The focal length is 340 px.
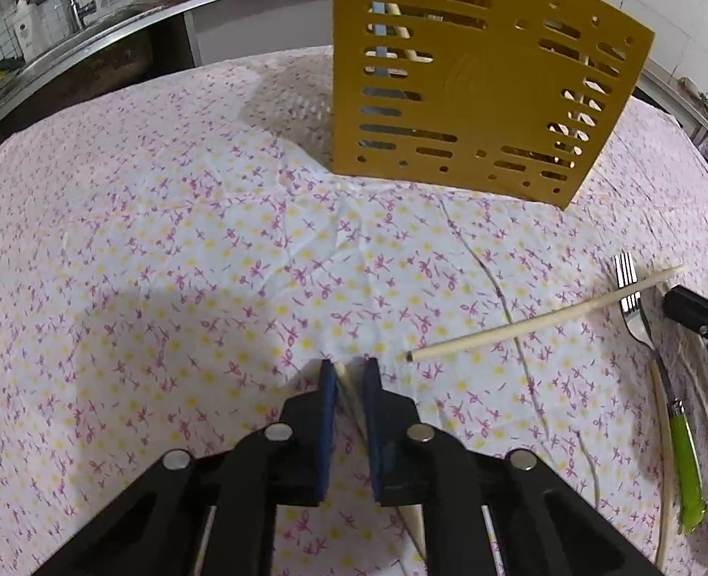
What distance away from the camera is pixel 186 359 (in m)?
0.12

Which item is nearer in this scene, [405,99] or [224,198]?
[405,99]

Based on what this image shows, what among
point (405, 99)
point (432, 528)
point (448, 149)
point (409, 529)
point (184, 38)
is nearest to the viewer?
point (432, 528)

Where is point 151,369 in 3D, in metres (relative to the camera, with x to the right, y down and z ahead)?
(-0.086, 0.035, 0.121)

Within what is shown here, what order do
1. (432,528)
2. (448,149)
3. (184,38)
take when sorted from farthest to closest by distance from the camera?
1. (184,38)
2. (448,149)
3. (432,528)

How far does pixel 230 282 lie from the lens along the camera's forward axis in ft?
0.47

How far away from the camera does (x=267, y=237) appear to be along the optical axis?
6.11 inches

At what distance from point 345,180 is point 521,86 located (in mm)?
105

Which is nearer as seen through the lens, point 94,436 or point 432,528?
point 432,528

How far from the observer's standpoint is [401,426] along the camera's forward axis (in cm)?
8.8

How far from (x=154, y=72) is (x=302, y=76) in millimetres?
753

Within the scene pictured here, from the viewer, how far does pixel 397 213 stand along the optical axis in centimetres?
16.7

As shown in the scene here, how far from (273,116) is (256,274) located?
0.12m

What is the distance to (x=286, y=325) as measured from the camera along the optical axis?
5.32 inches

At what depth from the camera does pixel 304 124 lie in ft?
0.65

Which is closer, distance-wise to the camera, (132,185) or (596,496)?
(596,496)

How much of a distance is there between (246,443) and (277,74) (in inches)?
11.03

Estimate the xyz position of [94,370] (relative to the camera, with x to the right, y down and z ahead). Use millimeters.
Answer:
(-119, 39, 117)

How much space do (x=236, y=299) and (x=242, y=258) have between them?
0.068 ft

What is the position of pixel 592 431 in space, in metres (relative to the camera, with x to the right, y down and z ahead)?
(0.110, 0.066, 0.115)

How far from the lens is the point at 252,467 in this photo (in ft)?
0.21

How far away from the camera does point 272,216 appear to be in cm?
16.1
